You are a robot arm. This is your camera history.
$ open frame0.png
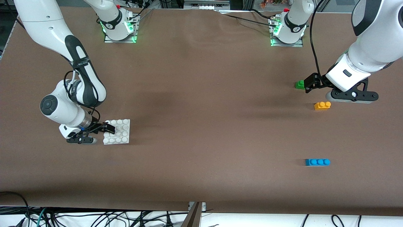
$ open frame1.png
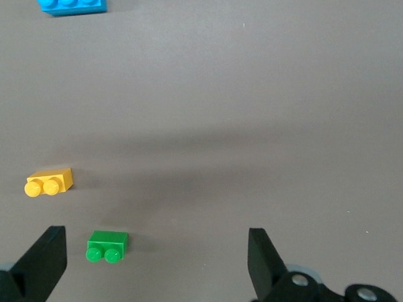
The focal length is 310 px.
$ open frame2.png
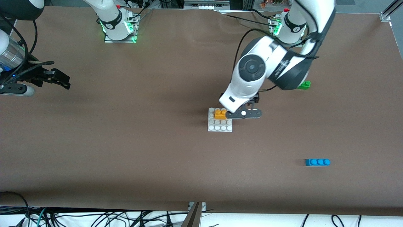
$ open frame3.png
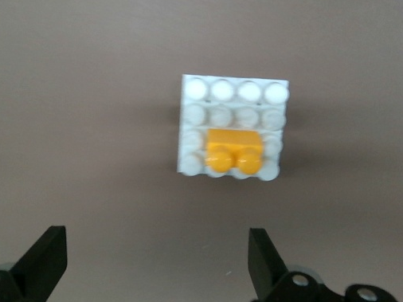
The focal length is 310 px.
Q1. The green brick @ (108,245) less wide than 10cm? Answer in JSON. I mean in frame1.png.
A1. {"value": true}

